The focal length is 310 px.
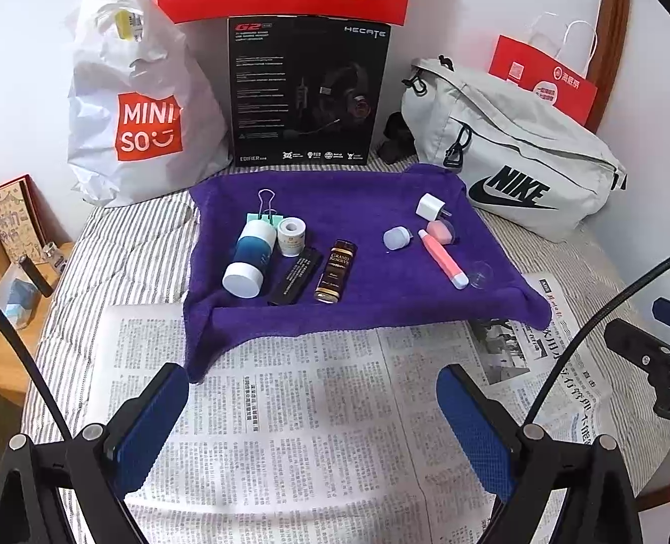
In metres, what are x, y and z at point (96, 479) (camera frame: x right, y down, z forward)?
(-0.052, 0.046, 0.041)

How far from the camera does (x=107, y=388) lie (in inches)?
7.94

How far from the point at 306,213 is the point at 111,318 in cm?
25.6

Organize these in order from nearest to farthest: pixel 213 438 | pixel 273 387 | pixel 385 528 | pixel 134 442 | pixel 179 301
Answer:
pixel 134 442 < pixel 385 528 < pixel 213 438 < pixel 273 387 < pixel 179 301

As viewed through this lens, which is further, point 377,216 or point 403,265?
point 377,216

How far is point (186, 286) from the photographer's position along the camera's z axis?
29.0cm

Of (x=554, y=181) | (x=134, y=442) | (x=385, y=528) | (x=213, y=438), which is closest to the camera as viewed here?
(x=134, y=442)

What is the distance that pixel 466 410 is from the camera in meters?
0.09

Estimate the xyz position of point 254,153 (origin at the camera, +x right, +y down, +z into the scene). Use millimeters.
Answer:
(-119, -178, 427)

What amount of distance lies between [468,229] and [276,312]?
0.27m

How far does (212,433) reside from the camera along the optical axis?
0.20m

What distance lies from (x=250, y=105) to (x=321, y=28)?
0.14 meters

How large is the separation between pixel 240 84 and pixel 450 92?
0.28 meters

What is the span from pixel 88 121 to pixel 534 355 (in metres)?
0.59

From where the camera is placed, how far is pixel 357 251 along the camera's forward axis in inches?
13.39

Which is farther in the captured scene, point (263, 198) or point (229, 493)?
point (263, 198)

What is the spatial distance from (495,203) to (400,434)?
1.165ft

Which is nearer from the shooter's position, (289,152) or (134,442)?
(134,442)

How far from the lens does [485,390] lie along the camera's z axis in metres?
0.25

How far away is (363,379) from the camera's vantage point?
25.0 cm

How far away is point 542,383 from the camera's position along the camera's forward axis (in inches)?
10.07

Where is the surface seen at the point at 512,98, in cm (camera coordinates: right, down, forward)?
(26.4, -25.2, 34.3)

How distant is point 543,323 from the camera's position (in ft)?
0.96
